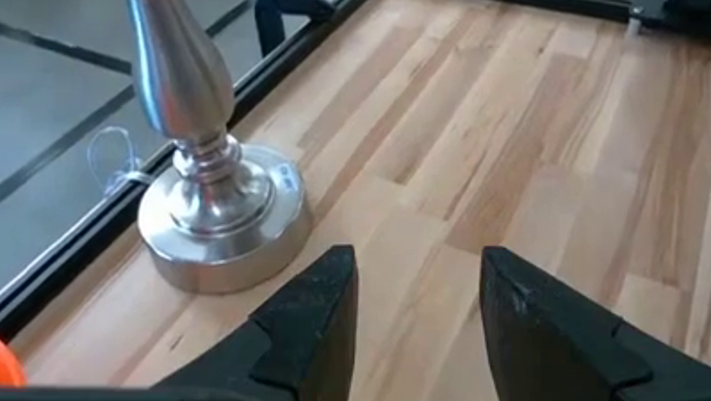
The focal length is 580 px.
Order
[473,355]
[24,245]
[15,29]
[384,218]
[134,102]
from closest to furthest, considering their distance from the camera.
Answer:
[473,355] < [384,218] < [24,245] < [134,102] < [15,29]

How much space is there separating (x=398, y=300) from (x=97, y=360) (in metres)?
0.206

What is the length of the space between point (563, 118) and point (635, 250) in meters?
0.158

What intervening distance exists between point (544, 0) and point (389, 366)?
0.492m

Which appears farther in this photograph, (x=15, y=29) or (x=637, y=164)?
(x=15, y=29)

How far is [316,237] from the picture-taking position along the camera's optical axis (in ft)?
1.485

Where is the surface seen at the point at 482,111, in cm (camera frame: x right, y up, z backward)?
(12.1, 8.5, -54.4)

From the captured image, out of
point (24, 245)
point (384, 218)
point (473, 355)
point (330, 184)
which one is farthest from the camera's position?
point (24, 245)

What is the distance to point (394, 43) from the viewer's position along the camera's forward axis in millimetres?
640

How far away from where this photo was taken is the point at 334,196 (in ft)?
1.577

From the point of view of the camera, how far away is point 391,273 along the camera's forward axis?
421mm

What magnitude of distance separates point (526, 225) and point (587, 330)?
1.259 feet

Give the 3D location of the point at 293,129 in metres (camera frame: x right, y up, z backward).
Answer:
(-0.059, 0.068, -0.549)

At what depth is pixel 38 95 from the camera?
2313 mm

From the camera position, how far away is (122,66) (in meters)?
2.405

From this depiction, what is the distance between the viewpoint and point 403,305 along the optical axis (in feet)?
1.318

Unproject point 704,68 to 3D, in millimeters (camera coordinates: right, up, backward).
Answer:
(351, 132, -560)

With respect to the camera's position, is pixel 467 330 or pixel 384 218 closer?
pixel 467 330

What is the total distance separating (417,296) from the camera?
0.405m

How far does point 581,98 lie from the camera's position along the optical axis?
0.543m

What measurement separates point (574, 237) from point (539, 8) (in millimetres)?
358

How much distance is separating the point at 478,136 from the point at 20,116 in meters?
2.199

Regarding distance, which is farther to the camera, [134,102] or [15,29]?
[15,29]
